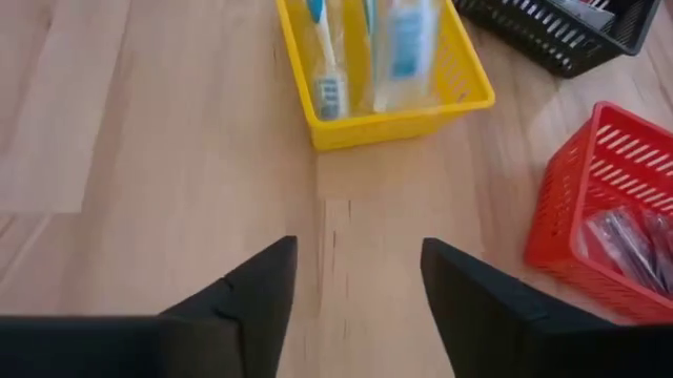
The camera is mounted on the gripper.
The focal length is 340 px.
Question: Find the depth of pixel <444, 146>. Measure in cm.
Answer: 25.2 cm

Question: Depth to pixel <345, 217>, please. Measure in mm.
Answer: 221 mm

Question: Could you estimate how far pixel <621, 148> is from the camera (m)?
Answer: 0.232 m

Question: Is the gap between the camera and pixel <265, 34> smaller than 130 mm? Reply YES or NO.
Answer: NO

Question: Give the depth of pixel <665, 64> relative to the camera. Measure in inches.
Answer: 12.7 in

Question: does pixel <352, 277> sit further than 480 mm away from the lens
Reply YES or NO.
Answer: NO

